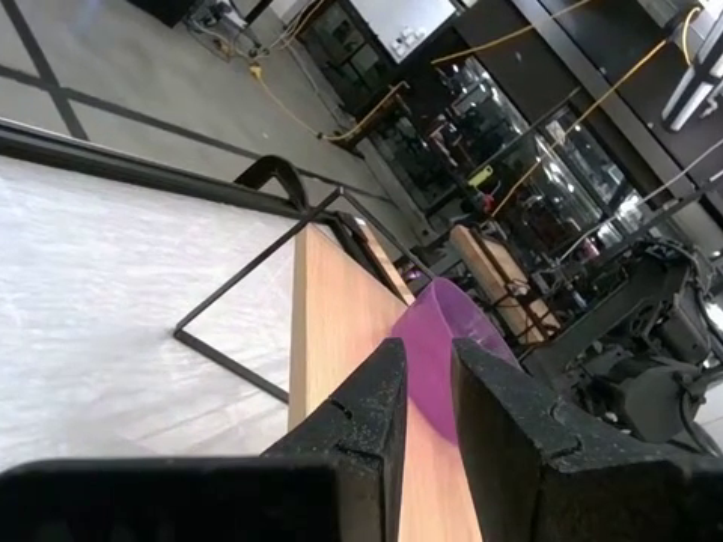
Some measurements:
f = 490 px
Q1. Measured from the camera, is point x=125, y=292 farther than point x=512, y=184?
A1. No

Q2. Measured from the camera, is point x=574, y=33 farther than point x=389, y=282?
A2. Yes

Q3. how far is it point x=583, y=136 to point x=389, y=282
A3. Roughly 3.68 m

